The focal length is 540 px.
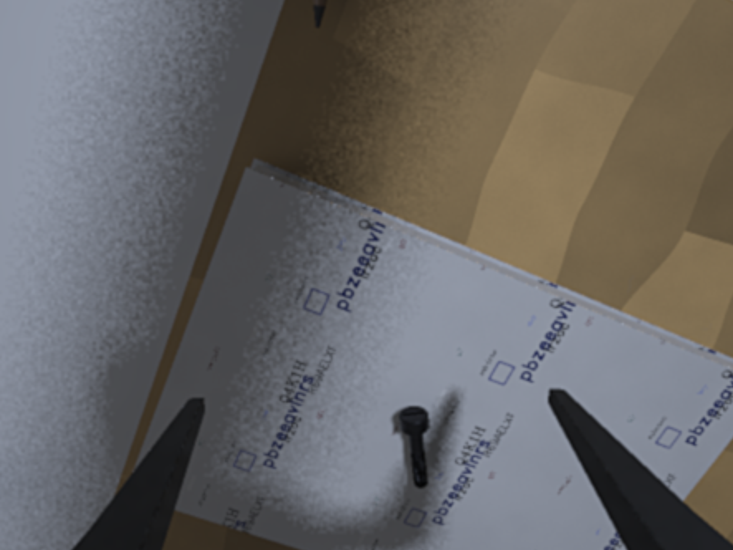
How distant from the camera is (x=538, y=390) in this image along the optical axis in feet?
0.705

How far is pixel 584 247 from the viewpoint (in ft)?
0.700

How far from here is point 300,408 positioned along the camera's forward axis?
21.4 centimetres

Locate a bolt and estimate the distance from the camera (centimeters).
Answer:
(416,428), 20.6 centimeters

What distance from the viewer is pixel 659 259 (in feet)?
0.711

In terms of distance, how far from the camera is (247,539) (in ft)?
0.859

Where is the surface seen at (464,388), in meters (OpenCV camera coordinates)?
(0.038, 0.043, 0.213)

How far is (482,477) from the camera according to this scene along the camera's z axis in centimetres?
23.0

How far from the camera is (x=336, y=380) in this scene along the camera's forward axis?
210 millimetres

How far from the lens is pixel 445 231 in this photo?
8.21 inches

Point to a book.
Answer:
[447,343]
